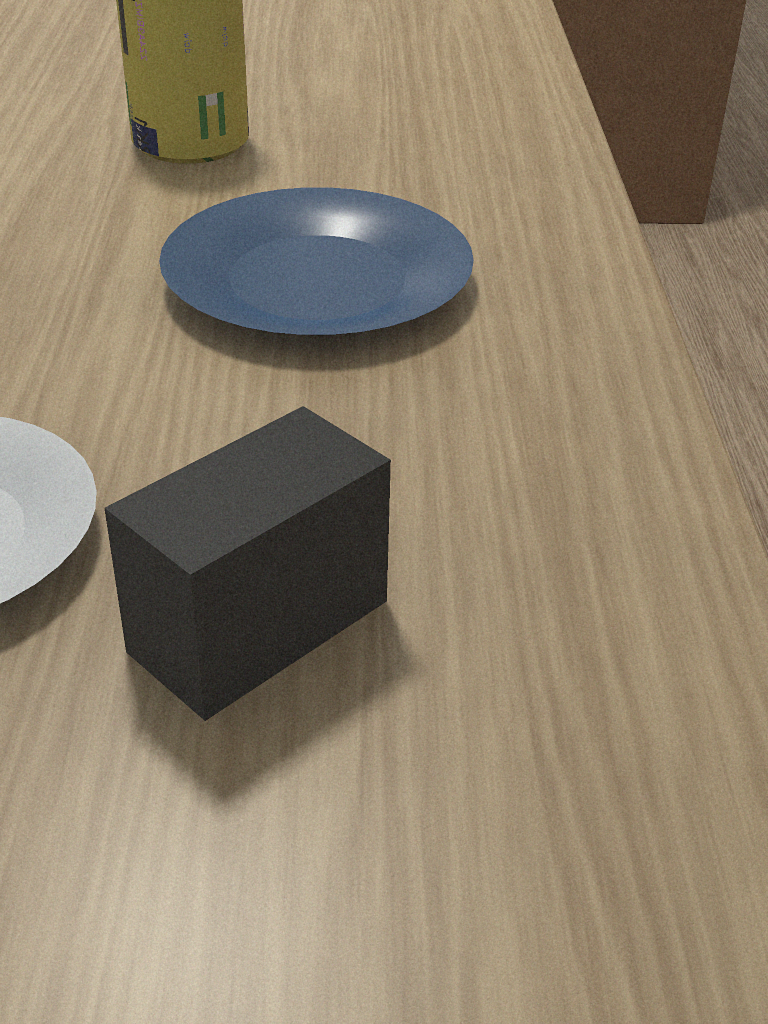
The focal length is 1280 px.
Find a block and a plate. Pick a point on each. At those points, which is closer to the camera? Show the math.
Block: pixel (251, 557), depth: about 46.8 cm
Plate: pixel (316, 261), depth: about 78.2 cm
Comparison: 46.8 < 78.2
Answer: block
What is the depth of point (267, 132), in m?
0.95
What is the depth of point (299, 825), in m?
0.46
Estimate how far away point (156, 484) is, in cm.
48.8
